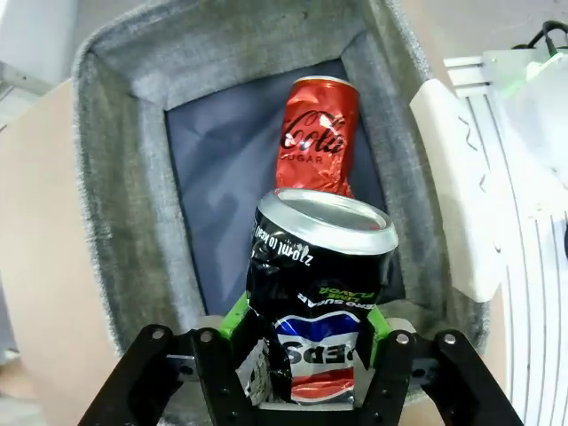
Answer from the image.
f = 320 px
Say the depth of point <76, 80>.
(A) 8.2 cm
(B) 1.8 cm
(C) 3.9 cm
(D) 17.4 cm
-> D
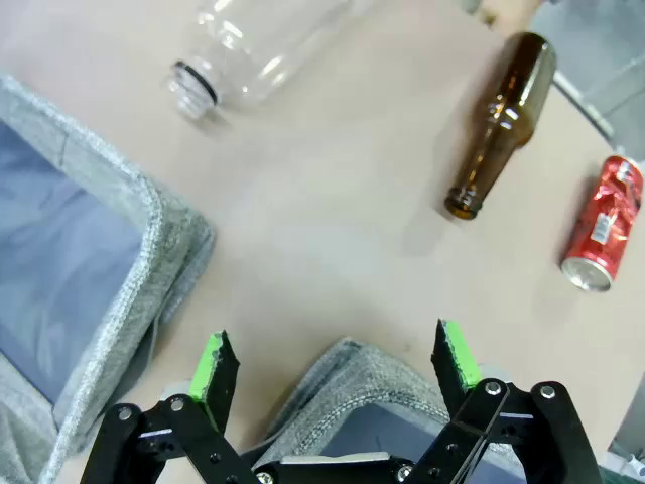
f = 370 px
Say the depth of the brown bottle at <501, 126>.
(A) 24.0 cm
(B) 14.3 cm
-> A
